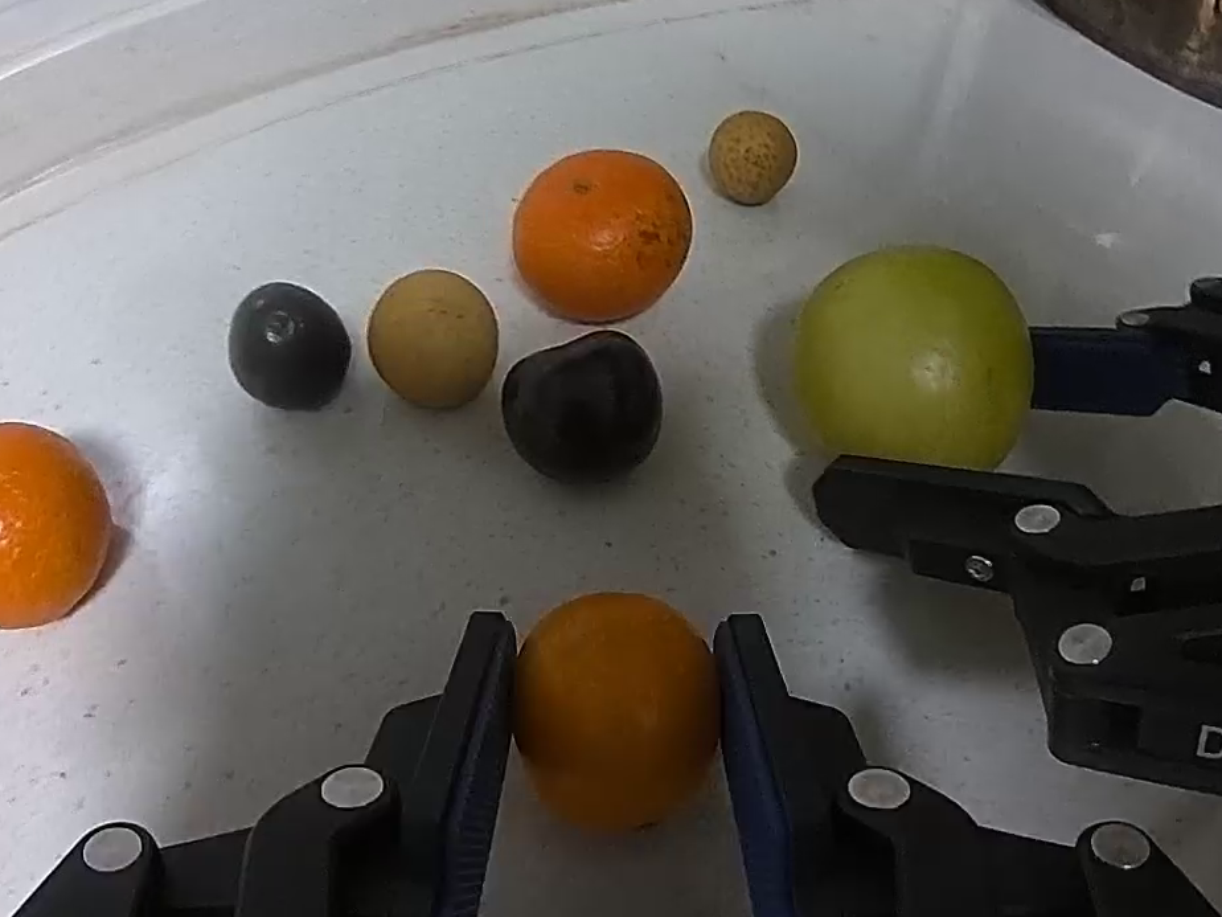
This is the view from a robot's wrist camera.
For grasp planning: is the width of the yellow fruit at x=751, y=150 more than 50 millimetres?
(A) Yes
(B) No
(B)

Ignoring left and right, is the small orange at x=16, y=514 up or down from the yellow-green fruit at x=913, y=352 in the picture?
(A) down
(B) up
(A)

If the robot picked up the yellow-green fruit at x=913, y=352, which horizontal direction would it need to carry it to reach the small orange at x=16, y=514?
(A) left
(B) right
(A)

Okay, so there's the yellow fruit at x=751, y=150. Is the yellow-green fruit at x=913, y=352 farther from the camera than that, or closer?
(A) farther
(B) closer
(B)

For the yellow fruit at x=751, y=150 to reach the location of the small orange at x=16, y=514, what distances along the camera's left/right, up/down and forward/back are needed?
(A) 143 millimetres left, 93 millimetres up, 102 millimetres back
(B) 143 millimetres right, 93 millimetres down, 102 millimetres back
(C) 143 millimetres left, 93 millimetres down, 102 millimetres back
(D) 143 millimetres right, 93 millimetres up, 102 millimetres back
(C)

